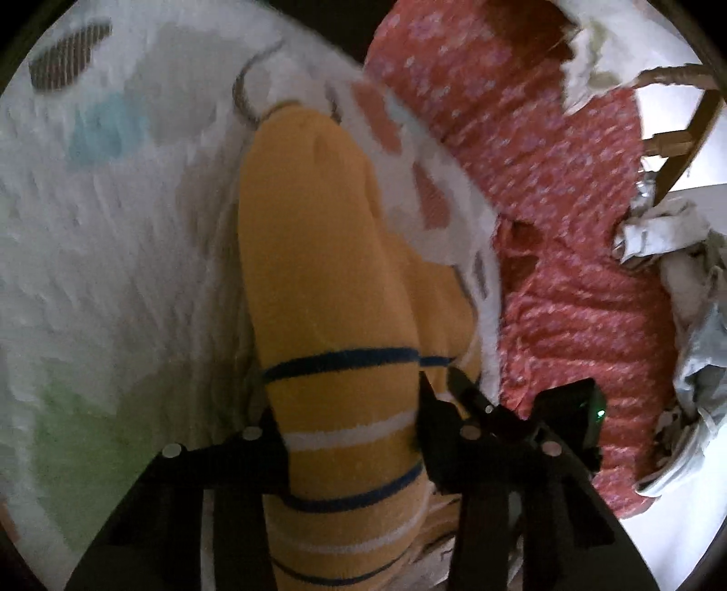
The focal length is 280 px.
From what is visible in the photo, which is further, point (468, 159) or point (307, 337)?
point (468, 159)

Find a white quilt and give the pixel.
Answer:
[113,227]

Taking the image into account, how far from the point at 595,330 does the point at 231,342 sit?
66.0 cm

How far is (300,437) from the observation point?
7.7 centimetres

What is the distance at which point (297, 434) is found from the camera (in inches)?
3.04

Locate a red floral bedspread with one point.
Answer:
(545, 181)

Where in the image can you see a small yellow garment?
[317,254]

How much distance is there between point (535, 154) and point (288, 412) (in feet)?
1.50

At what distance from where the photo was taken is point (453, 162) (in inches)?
15.01

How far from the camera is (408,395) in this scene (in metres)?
0.09

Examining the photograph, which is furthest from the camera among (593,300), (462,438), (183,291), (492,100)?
(593,300)

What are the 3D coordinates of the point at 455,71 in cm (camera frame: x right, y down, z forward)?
(10.8, -26.5, 22.9)

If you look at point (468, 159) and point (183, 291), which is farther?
point (468, 159)

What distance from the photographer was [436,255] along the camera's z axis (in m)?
0.29

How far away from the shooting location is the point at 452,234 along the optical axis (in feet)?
1.11

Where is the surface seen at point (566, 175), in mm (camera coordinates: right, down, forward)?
(342, -211, 341)

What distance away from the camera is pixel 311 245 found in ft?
0.29

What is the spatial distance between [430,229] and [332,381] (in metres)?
0.25

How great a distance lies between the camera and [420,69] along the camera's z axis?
0.774ft

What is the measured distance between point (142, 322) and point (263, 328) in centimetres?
6.4
